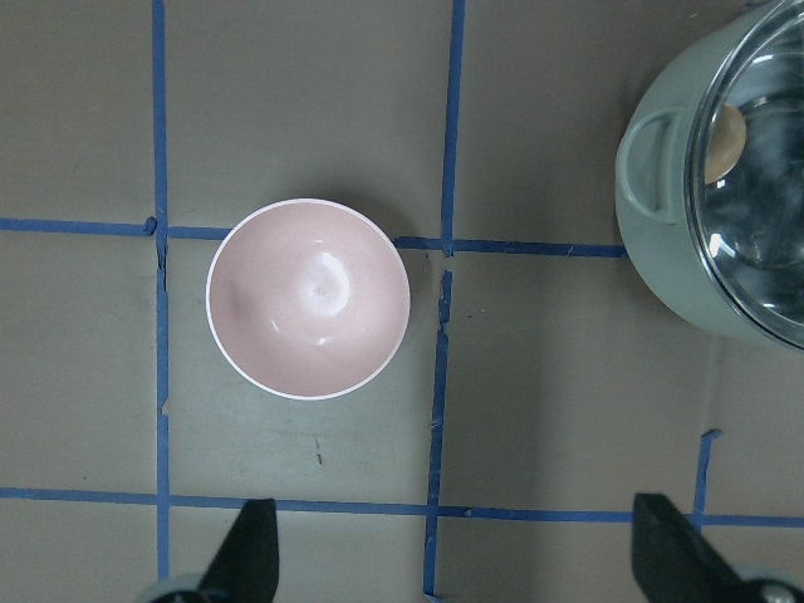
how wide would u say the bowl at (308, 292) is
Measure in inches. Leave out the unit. 6.0
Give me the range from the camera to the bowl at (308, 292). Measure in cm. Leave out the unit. 48.8
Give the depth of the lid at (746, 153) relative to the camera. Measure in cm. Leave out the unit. 44.7
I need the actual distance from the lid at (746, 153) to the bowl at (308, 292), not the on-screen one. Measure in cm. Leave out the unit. 36.3
